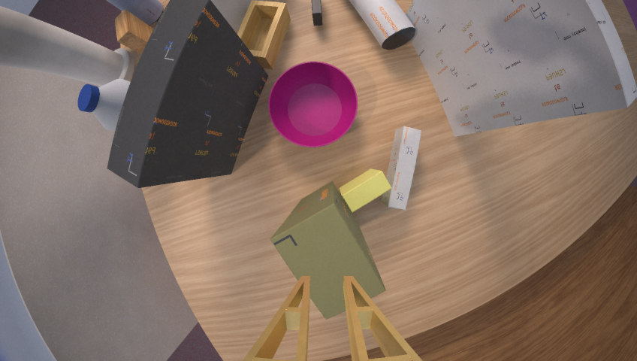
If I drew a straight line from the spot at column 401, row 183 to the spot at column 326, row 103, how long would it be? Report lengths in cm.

about 13.9 centimetres

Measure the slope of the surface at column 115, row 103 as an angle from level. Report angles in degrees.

about 59 deg

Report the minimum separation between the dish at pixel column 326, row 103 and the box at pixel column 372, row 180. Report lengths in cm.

about 5.2 centimetres

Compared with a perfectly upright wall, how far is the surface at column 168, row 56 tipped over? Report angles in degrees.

about 90 deg

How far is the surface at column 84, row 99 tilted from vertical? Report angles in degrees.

about 90 deg

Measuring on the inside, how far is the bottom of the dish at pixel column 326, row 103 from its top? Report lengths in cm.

about 3.7 centimetres

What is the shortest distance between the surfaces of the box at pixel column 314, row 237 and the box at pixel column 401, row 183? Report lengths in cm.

about 4.1 centimetres

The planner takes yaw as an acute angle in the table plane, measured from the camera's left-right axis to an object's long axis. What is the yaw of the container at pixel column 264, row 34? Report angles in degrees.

about 75 deg

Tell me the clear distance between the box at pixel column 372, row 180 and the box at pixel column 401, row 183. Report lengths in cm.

about 0.9 centimetres

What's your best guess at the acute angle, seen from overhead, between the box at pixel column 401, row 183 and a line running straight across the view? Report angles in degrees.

about 79 deg

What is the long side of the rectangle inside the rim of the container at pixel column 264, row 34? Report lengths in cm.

about 7.0 centimetres

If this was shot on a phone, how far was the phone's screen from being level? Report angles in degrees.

about 5 deg

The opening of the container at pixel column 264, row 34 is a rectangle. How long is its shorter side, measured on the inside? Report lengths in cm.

about 3.4 centimetres

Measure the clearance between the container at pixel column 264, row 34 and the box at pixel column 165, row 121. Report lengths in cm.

about 0.6 centimetres

